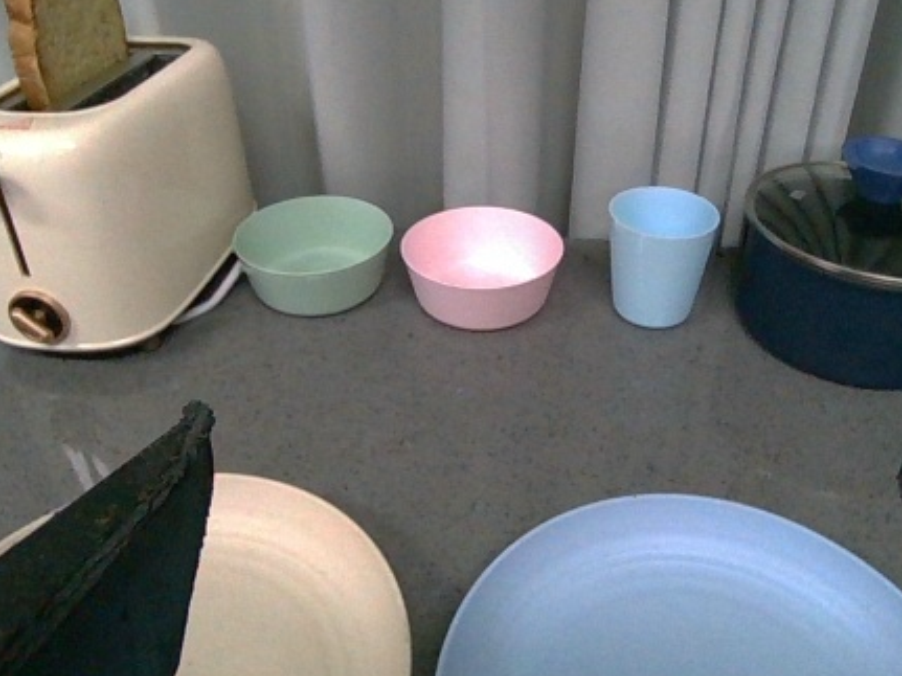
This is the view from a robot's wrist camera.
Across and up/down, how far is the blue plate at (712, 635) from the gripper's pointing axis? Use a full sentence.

To center the blue plate at (712, 635) on the tool axis, the gripper moves 97 mm to the right and 270 mm down.

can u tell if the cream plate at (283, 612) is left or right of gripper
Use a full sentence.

The lateral correction needed for the cream plate at (283, 612) is to the left.

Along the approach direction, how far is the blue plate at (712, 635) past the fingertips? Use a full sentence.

The axial distance from the jaws to the blue plate at (712, 635) is 166 mm.

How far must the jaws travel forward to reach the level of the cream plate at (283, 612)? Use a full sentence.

In the pointing direction, the distance still to close between the jaws and the cream plate at (283, 612) is 172 mm.

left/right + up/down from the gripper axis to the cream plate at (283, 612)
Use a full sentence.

Aligning the claw with the cream plate at (283, 612) in gripper coordinates takes 100 mm to the left and 262 mm down.

